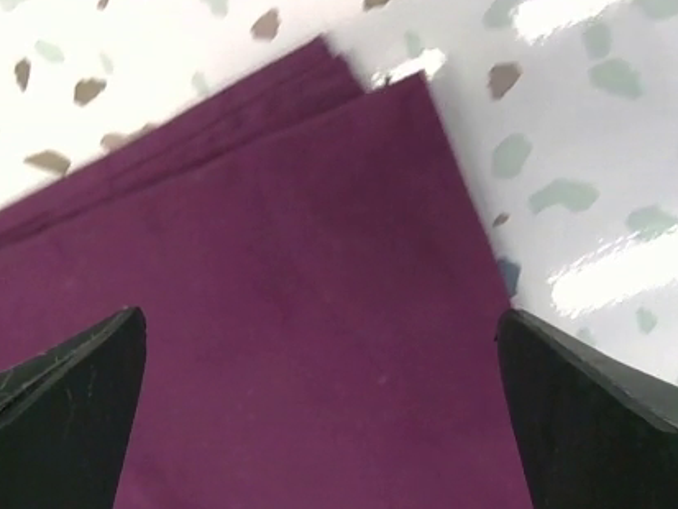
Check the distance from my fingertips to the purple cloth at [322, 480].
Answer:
118 mm
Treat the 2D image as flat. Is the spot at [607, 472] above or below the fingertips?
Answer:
below
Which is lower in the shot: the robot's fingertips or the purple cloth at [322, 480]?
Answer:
the purple cloth at [322, 480]
